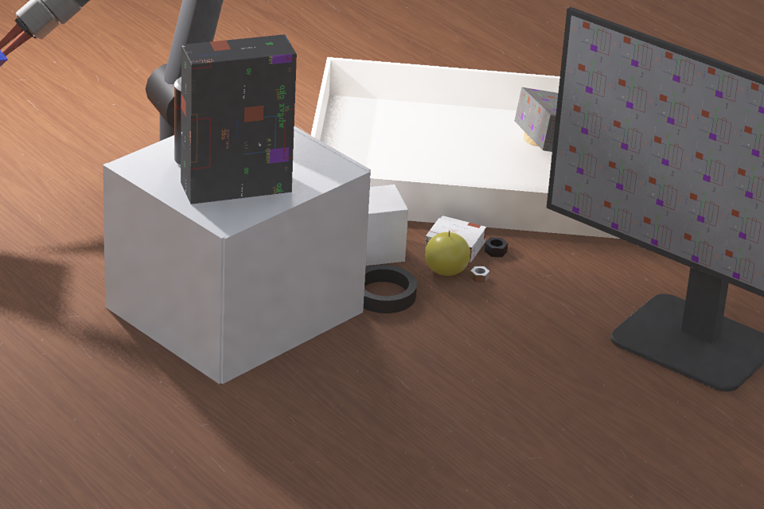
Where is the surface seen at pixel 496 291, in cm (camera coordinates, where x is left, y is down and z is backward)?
(-18.0, 5.8, -371.8)

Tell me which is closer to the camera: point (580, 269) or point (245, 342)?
point (245, 342)

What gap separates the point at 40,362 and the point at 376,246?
581 mm

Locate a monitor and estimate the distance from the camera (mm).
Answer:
(667, 184), 3519 mm

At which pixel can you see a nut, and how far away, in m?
[479,273], 3.733 m

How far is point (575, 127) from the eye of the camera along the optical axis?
3.578 m

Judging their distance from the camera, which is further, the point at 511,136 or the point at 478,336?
the point at 511,136

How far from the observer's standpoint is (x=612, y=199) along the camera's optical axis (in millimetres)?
3594

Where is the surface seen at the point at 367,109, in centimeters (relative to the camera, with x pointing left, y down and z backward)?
(2.6, -25.7, -418.0)

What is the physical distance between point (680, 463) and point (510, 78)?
1024mm

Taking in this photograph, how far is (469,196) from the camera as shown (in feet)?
12.623

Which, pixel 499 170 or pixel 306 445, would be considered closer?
pixel 306 445

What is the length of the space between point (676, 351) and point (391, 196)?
0.519m

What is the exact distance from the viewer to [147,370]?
3.494 metres

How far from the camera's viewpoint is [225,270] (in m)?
3.368

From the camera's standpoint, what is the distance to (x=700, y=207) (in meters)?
3.500

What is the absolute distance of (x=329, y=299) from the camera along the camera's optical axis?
11.730ft

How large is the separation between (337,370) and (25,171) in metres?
0.751

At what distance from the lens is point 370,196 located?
3749 millimetres
